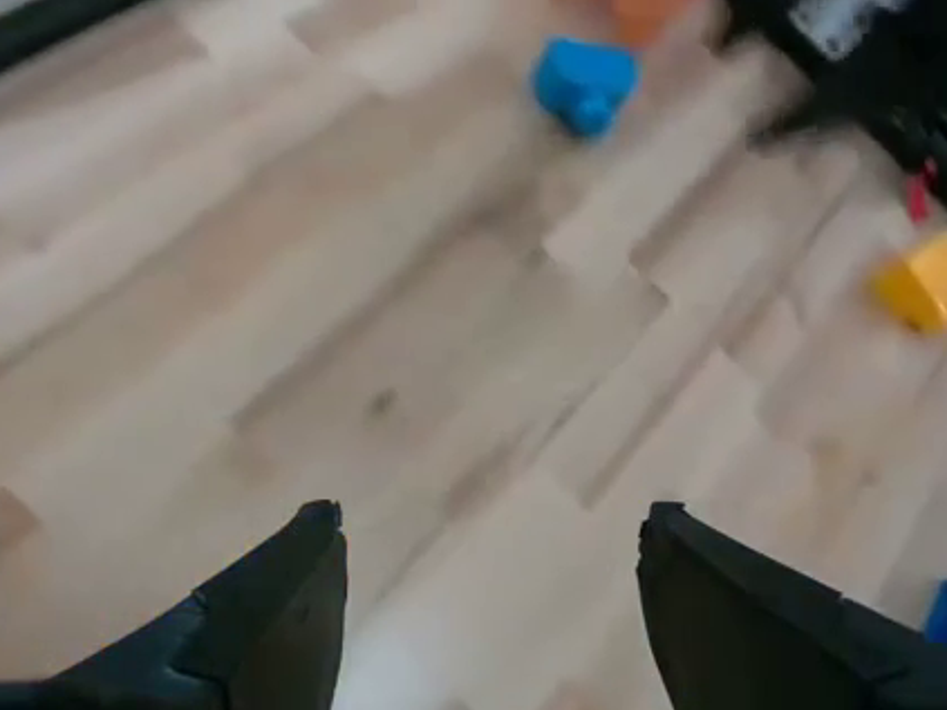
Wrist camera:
the blue block @ (x=585, y=77) width (m) = 0.062
